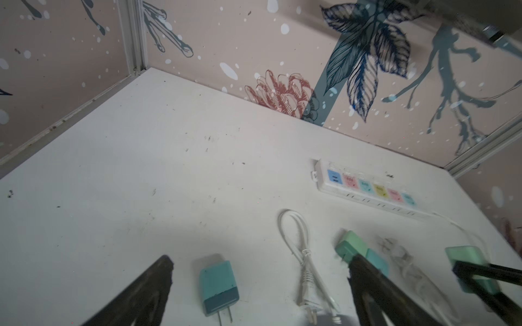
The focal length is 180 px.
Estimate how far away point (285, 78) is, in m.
0.59
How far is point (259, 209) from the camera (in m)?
0.34
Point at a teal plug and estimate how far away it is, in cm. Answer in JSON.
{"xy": [217, 284], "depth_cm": 22.5}
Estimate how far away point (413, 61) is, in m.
0.53
